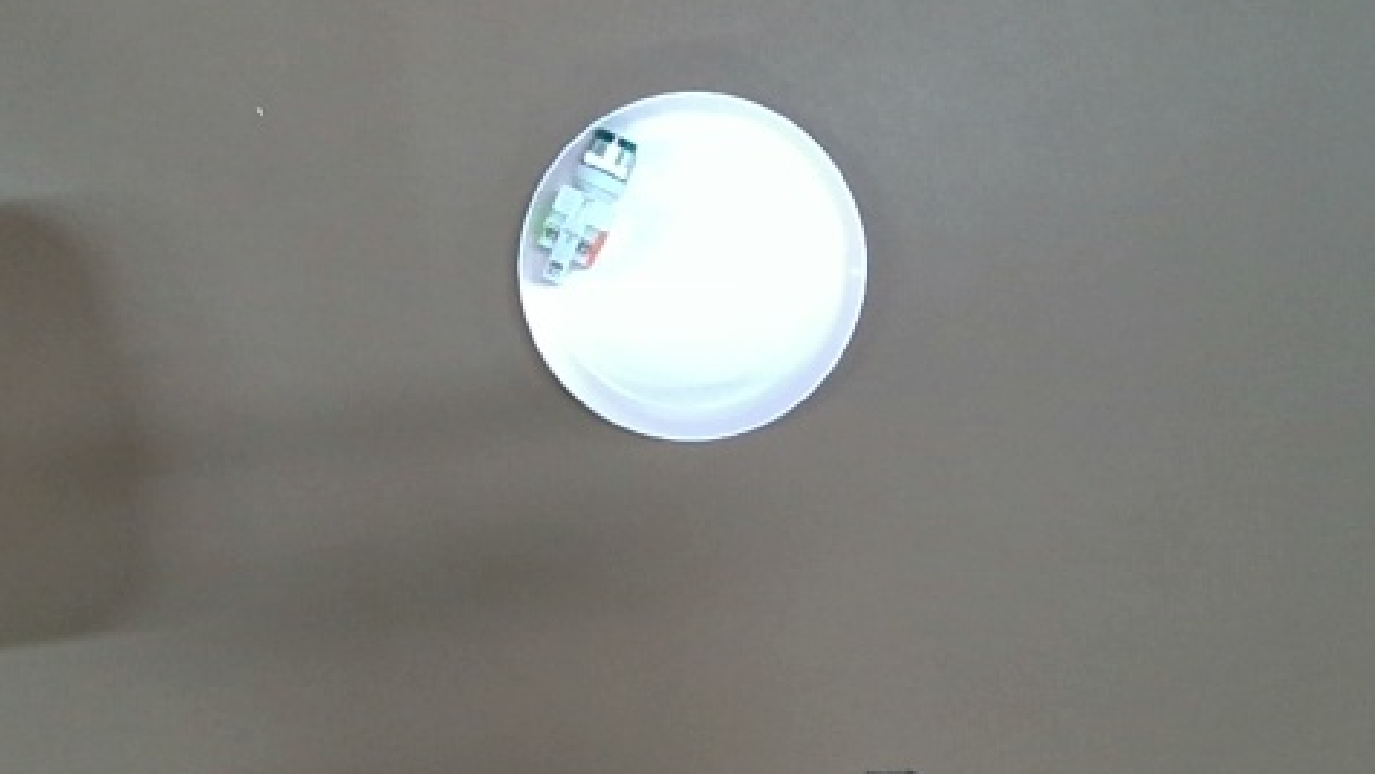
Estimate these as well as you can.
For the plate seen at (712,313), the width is 18 cm.
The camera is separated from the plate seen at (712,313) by 61 cm.
